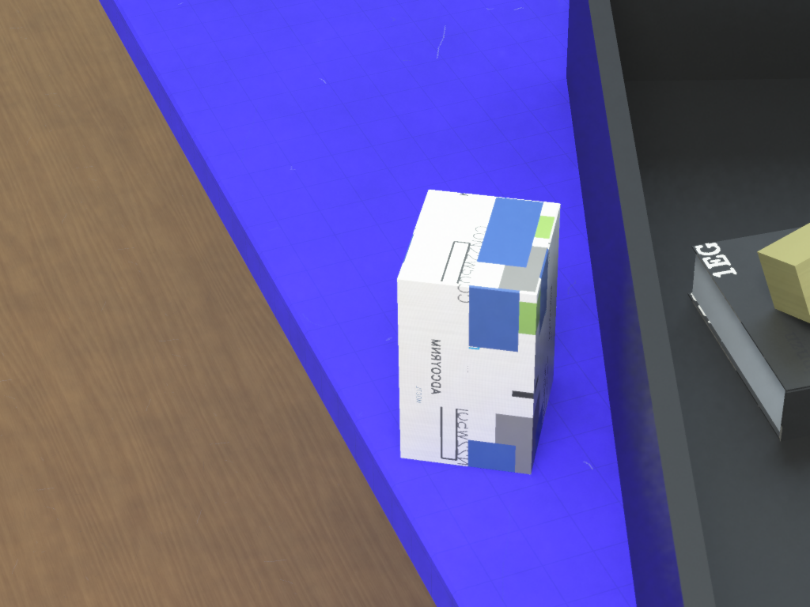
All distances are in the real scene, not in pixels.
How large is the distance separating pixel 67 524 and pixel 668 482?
1.473 m

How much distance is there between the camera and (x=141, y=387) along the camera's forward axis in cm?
239.8

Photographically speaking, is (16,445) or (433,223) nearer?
(433,223)

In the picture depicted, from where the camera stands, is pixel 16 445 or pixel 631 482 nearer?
pixel 631 482

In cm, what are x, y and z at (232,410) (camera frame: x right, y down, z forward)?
(-19.7, 12.3, 236.4)

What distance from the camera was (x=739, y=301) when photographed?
1.063m

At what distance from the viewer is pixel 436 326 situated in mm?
968

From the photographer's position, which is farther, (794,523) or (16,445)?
(16,445)

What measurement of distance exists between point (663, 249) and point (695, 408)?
0.137 meters

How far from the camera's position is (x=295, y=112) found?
4.200 feet

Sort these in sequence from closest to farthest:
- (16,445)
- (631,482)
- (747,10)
1. (631,482)
2. (747,10)
3. (16,445)

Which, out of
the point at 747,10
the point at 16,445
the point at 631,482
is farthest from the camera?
the point at 16,445

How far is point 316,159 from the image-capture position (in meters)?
1.238

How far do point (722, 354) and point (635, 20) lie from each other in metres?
0.279

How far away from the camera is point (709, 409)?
3.430 feet

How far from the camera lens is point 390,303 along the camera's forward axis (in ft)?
3.689

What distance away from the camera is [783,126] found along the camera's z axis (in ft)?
4.118

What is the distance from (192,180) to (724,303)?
1.730 meters

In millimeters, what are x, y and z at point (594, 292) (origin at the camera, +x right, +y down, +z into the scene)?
(104, -6, 1130)

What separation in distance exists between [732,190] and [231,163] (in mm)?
297

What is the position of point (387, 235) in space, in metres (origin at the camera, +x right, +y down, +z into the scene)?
(-0.010, -0.038, 1.174)

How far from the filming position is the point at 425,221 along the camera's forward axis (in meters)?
0.991

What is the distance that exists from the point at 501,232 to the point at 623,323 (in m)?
0.072
